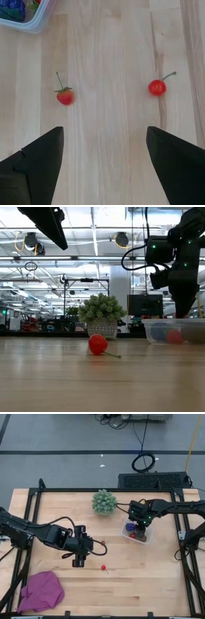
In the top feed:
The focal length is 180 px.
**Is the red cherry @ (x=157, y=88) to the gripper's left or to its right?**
Right

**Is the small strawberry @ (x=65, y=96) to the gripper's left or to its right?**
Left

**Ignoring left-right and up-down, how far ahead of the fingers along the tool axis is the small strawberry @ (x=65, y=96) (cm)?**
Approx. 17.9 cm

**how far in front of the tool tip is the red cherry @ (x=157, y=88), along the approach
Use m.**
Approx. 0.156 m

